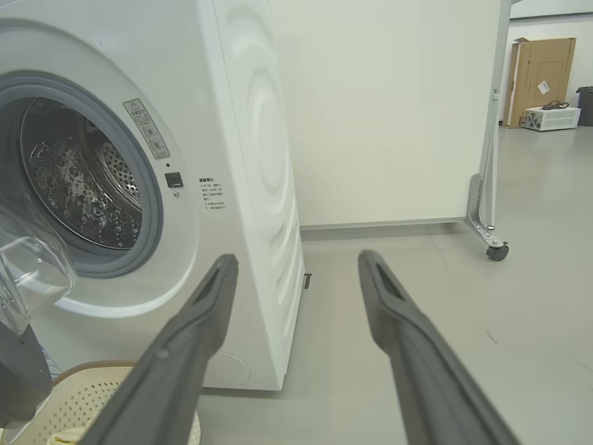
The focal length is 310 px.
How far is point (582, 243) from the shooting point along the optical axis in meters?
0.958

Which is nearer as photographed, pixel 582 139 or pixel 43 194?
pixel 43 194

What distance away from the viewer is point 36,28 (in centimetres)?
35.4

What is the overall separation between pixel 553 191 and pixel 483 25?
90.3 cm

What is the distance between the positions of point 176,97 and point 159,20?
0.265 feet

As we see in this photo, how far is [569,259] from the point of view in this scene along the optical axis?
90.0 centimetres

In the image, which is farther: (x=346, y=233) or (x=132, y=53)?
(x=346, y=233)

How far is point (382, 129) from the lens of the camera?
967 mm

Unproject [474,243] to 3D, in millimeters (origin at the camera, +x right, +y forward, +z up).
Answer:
(609, 1050, -72)

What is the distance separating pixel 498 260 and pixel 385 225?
1.195ft

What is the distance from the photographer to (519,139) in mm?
2192

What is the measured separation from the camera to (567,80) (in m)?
2.370

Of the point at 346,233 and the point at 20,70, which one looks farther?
the point at 346,233

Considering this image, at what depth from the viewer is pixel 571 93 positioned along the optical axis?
248.6cm

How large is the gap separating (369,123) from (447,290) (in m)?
0.547

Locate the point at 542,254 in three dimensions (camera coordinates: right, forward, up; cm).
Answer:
(76.6, 94.0, -10.0)

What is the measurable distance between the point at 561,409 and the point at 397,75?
0.867 m

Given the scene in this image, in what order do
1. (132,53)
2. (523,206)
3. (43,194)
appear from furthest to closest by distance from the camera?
(523,206)
(43,194)
(132,53)

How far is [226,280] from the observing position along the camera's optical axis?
101 mm

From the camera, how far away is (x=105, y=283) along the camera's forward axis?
560 mm

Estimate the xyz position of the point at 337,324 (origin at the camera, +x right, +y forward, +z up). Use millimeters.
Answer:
(104, 785, -260)

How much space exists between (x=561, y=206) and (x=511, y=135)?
1.401m

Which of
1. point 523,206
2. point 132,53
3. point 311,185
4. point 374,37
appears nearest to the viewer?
point 132,53
